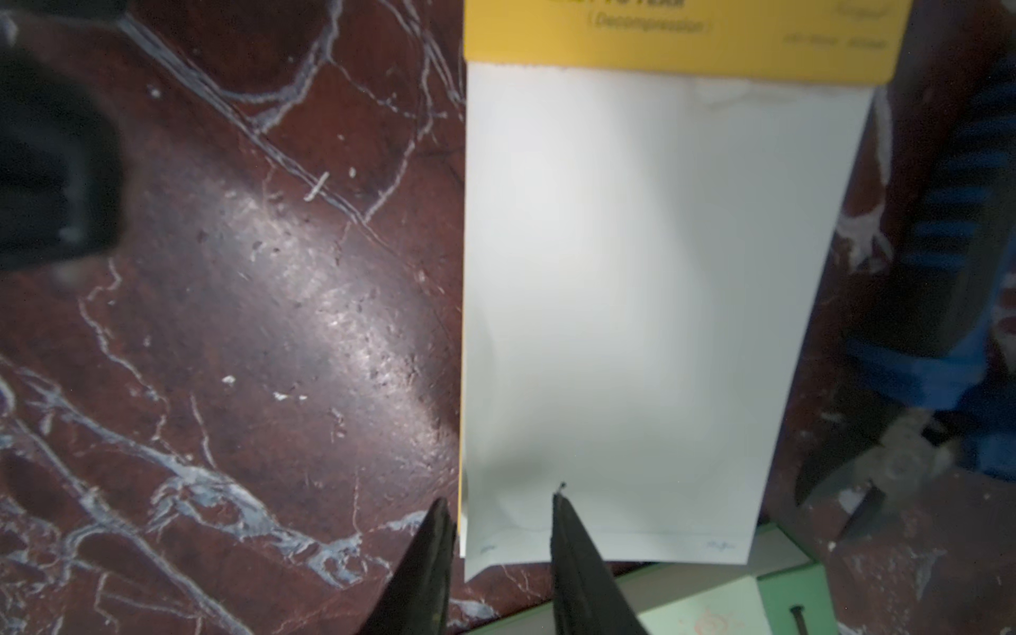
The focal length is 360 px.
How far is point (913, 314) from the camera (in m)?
0.094
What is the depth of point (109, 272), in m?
0.098
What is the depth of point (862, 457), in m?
0.101
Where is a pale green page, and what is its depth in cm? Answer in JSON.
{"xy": [725, 609], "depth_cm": 11.7}
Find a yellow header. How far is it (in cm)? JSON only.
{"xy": [795, 41], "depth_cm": 7.4}
